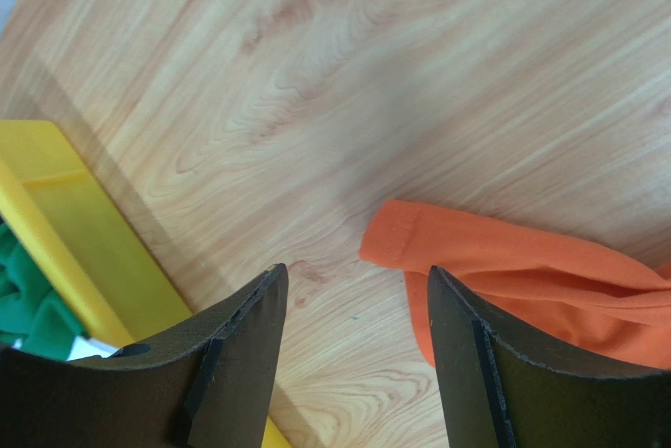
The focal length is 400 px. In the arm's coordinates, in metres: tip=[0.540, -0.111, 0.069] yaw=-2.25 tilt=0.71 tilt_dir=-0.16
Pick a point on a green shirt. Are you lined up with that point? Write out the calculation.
Green shirt: pixel (8, 280)
Going straight down, the gripper lands at: (391, 248)
Error right in the picture ≈ -0.199 m
Error up in the picture ≈ -0.029 m
Picture right, in the arm's axes = (cos(yaw), sin(yaw)) = (cos(-2.25), sin(-2.25)) = (-0.628, -0.778)
Picture up, in the arm's axes = (-sin(yaw), cos(yaw)) = (0.778, -0.628)
Move = error right × picture right + error up × picture up = -0.199 × (-0.628, -0.778) + (-0.029) × (0.778, -0.628) = (0.102, 0.173) m
Target = tip + move = (0.540, -0.111) + (0.102, 0.173) = (0.642, 0.062) m
Length of the move = √(0.102² + 0.173²) = 0.201 m
Lined up (within 0.02 m)? 0.201 ≥ 0.02, so no
